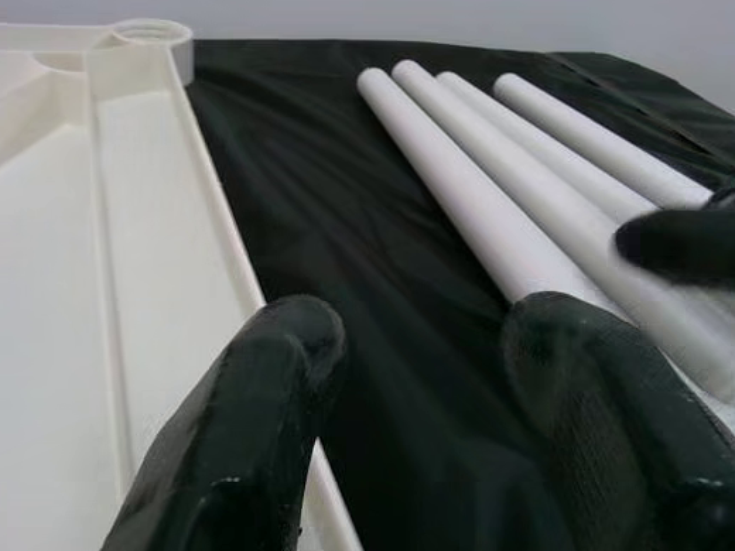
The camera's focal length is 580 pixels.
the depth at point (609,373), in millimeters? It's 68mm away.
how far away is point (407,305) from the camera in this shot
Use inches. It's 10.2in away.
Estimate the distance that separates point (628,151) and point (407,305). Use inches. roughly 7.7in
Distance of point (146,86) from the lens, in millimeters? The depth is 375mm.
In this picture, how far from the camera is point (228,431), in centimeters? 6.2cm from the camera.
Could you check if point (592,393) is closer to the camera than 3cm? no
